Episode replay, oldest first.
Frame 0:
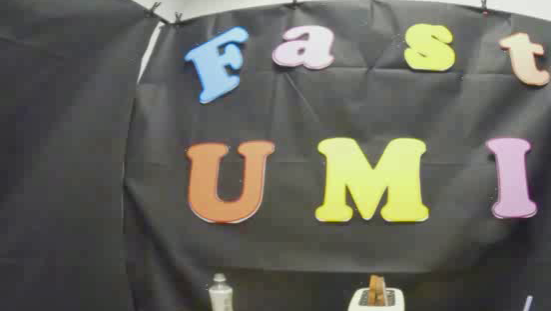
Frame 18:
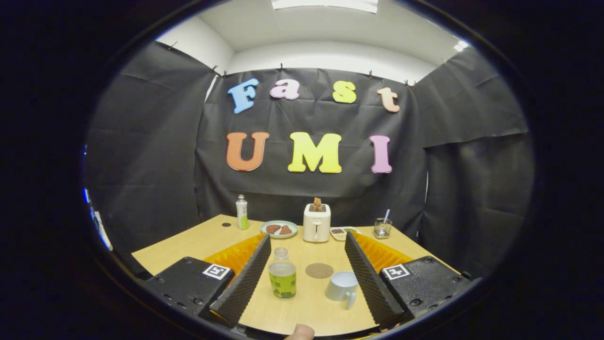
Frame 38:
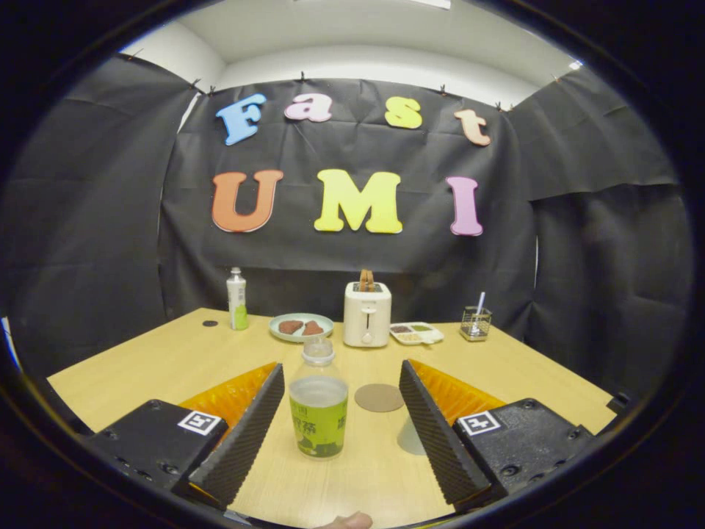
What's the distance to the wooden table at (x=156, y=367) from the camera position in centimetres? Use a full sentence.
The range from the camera to the wooden table at (x=156, y=367) is 30.3 cm.
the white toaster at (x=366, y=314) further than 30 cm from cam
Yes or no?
yes
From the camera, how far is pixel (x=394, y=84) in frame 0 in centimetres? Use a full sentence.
The camera sees pixel (x=394, y=84) in frame 0 at a depth of 100.6 cm.
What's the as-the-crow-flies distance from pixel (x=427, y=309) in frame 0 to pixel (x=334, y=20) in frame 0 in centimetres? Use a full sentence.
Going straight from pixel (x=427, y=309) in frame 0 to pixel (x=334, y=20) in frame 0 covers 121.4 cm.
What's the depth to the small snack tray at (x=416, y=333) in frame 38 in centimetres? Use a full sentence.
The scene depth at the small snack tray at (x=416, y=333) in frame 38 is 66.4 cm.
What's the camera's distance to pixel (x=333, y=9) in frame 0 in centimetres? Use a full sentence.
From the look of it, pixel (x=333, y=9) in frame 0 is 115.7 cm from the camera.
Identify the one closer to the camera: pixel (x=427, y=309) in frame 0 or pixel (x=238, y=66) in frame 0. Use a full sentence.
Between pixel (x=427, y=309) in frame 0 and pixel (x=238, y=66) in frame 0, the lens is nearest to pixel (x=427, y=309) in frame 0.
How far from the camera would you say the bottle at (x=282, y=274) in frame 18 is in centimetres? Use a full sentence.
Relative to the camera, the bottle at (x=282, y=274) in frame 18 sits at a depth of 23.0 cm.
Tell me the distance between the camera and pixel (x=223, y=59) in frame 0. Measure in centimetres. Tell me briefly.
Pixel (x=223, y=59) in frame 0 is at a depth of 120.3 cm.
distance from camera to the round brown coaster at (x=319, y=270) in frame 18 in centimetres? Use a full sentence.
The round brown coaster at (x=319, y=270) in frame 18 sits 39.9 cm from the camera.
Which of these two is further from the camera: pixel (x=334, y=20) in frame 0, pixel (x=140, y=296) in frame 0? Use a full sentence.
Depth comparison of pixel (x=334, y=20) in frame 0 and pixel (x=140, y=296) in frame 0: the farther is pixel (x=334, y=20) in frame 0.
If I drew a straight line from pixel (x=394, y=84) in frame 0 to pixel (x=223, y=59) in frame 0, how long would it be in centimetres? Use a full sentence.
The estimated distance from pixel (x=223, y=59) in frame 0 to pixel (x=394, y=84) in frame 0 is 65.0 cm.
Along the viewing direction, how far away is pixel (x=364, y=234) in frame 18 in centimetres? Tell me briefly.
The scene depth at pixel (x=364, y=234) in frame 18 is 71.7 cm.
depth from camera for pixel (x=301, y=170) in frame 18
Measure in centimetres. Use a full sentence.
The camera sees pixel (x=301, y=170) in frame 18 at a depth of 94.8 cm.
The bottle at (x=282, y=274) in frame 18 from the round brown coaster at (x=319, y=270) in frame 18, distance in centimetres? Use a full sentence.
The actual distance between the bottle at (x=282, y=274) in frame 18 and the round brown coaster at (x=319, y=270) in frame 18 is close to 23.7 cm.
